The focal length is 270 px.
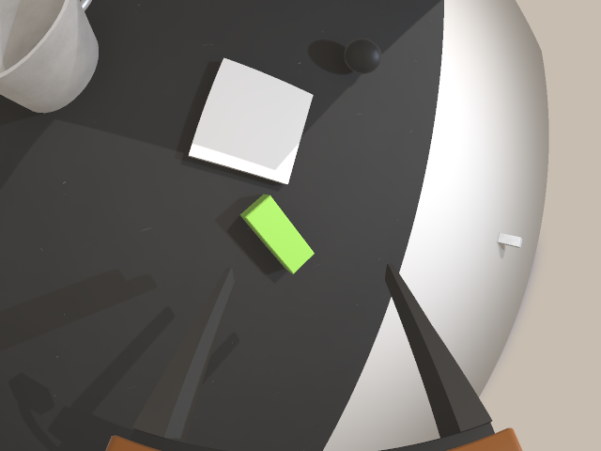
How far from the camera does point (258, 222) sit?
0.22m

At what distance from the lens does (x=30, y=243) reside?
0.467 ft

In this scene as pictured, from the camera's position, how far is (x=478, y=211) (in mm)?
1721

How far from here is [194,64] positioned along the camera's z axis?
0.610 ft

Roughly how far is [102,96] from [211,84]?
95 millimetres

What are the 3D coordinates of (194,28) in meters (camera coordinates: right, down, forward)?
(-0.093, -0.174, 0.178)

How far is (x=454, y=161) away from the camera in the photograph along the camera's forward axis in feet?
4.85

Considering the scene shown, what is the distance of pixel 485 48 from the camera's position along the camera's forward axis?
1.61 meters

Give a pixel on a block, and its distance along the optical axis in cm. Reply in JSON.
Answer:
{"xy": [277, 233], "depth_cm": 22.6}

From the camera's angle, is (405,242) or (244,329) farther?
(405,242)

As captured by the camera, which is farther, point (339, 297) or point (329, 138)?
point (339, 297)

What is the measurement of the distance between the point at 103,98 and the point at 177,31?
0.281 ft

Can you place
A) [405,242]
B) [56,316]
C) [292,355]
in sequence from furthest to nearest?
1. [405,242]
2. [292,355]
3. [56,316]

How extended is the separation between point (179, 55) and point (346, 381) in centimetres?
42.8

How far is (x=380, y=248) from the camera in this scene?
1.019 feet

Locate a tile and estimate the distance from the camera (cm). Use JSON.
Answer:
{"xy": [252, 122], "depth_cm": 21.0}

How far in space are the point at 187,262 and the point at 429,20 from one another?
1.580 feet

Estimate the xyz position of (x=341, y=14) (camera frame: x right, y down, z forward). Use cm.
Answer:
(4.7, -24.2, 23.7)

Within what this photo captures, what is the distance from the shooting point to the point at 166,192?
19.6cm
